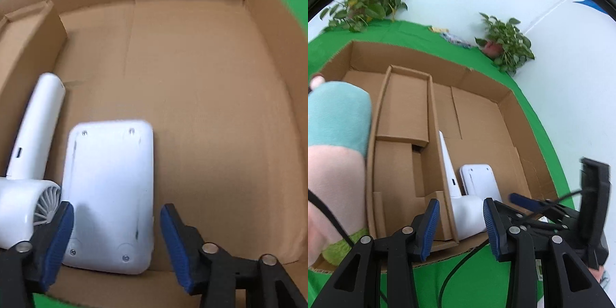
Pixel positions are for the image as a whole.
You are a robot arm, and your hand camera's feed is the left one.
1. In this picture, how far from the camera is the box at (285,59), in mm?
The box at (285,59) lies at roughly 153 mm from the camera.
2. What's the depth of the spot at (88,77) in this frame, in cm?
Seen from the camera, the spot at (88,77) lies at a depth of 19.6 cm.
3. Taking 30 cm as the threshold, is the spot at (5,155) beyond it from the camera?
no
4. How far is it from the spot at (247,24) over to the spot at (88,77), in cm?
The estimated distance from the spot at (88,77) to the spot at (247,24) is 21.6 cm.
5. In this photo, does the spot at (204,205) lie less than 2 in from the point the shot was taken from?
no
